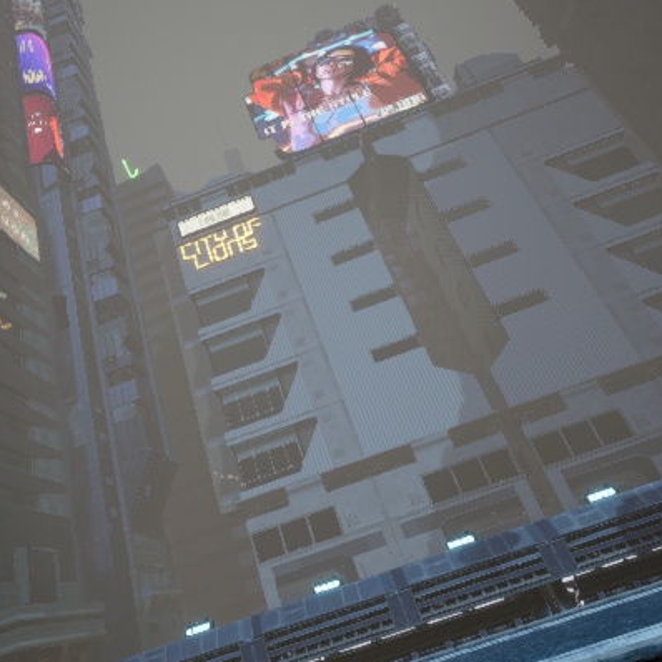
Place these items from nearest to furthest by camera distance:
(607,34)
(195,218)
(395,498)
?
1. (395,498)
2. (195,218)
3. (607,34)

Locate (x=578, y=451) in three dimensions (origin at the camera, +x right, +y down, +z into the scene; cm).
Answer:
(2056, 1029, 4699)

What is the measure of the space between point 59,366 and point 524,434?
4226cm

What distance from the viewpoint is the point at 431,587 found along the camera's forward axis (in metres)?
20.3

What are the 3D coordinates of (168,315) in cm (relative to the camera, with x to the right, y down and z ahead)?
(-2373, -225, 7511)

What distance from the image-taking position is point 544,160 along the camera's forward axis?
59.8 metres

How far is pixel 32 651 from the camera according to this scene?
2989cm

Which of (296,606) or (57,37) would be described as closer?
(296,606)

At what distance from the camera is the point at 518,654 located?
8.20 meters

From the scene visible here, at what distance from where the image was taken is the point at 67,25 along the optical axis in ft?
245

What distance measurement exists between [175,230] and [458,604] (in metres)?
52.9

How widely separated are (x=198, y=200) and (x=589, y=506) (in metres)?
54.5

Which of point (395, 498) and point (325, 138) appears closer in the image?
point (395, 498)

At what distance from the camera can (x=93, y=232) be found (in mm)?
56852

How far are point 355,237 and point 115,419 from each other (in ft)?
102

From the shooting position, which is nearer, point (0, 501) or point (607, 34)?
point (0, 501)

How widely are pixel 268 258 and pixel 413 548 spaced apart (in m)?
32.7

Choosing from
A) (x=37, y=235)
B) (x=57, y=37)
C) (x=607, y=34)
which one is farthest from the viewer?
(x=57, y=37)

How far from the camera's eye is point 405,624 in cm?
1981

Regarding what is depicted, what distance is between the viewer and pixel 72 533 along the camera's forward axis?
39580 millimetres

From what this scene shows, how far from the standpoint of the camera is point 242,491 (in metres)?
51.0

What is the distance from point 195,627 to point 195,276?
42576mm

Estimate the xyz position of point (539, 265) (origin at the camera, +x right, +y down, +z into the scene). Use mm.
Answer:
(19951, -6287, 54594)
